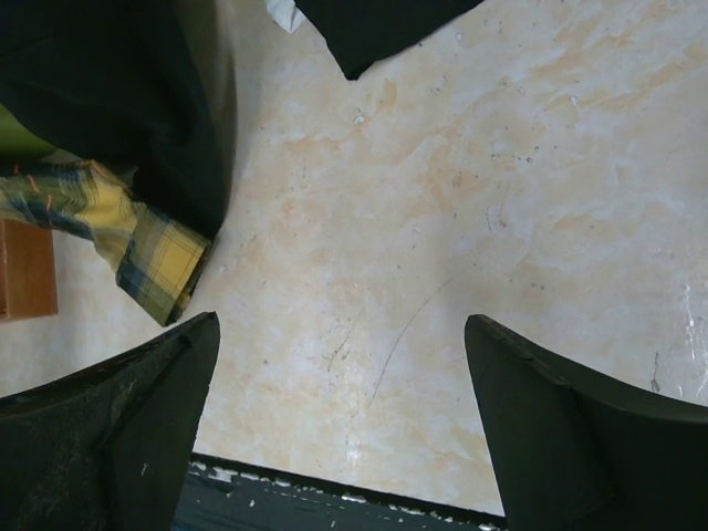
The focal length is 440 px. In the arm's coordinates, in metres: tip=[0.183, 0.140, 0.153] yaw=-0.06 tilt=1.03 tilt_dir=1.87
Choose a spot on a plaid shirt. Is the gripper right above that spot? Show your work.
Plaid shirt: at (156, 254)
Spot straight below the gripper: (459, 313)
Error right in the picture ≈ -0.240 m
Error up in the picture ≈ 0.043 m
Picture right, in the arm's axes = (cos(yaw), sin(yaw)) = (cos(-0.06), sin(-0.06)) = (0.998, -0.060)
Picture up, in the arm's axes = (-sin(yaw), cos(yaw)) = (0.060, 0.998)
Move = error right * picture right + error up * picture up = -0.240 * (0.998, -0.060) + 0.043 * (0.060, 0.998) = (-0.237, 0.057) m
Goal = tip + move = (0.183, 0.140) + (-0.237, 0.057) = (-0.054, 0.197) m
Length of the move = sqrt((-0.237)^2 + 0.057^2) = 0.244 m
Lined up (within 0.02 m)? 0.244 >= 0.02, so no
